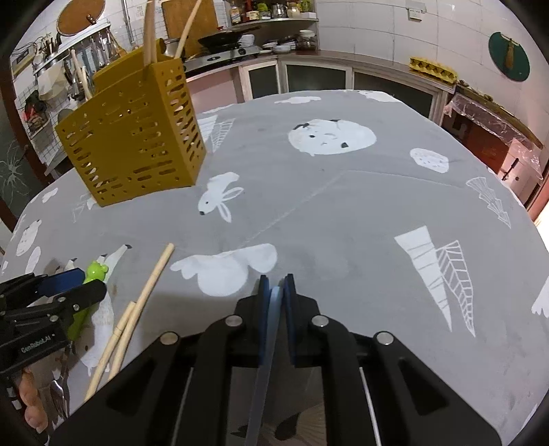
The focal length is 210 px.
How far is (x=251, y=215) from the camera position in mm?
167

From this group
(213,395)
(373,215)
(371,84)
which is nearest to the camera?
(213,395)

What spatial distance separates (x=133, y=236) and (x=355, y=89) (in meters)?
1.235

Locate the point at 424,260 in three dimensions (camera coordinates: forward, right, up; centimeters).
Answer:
(12.3, 10.7, -2.5)

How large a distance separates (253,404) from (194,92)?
127.6 centimetres

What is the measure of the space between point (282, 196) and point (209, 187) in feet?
0.240

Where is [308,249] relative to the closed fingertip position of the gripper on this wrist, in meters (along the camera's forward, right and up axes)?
(0.013, 0.022, 0.020)

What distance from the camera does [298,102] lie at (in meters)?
0.309

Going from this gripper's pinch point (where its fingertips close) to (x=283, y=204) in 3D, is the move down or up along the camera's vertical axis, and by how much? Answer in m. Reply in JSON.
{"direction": "up", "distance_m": 0.053}

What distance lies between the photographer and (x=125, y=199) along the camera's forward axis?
205mm

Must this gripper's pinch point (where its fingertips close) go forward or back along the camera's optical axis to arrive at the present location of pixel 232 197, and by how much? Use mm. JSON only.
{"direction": "forward", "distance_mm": 54}

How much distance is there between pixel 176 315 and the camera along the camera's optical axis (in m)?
0.119

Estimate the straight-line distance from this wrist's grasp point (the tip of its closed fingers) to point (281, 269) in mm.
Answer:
10

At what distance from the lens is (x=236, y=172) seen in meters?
0.205

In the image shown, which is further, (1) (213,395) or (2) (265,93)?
(2) (265,93)

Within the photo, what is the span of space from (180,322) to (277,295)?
66 mm

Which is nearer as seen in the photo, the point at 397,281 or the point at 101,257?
the point at 397,281

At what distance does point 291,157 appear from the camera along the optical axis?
0.211 metres

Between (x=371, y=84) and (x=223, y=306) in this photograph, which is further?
(x=371, y=84)

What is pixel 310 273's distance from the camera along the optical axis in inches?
5.15

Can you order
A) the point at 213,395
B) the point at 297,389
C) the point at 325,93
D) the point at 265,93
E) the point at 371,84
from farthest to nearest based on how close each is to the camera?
1. the point at 265,93
2. the point at 371,84
3. the point at 325,93
4. the point at 297,389
5. the point at 213,395

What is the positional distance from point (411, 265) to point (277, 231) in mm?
101

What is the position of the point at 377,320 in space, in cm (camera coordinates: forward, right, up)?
(10.5, 6.0, -5.6)

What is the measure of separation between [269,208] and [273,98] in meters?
0.270

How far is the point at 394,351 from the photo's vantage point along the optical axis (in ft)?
0.183

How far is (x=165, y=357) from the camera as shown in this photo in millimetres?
54

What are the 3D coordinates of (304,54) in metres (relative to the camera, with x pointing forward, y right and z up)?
(1.023, 0.186, 1.104)
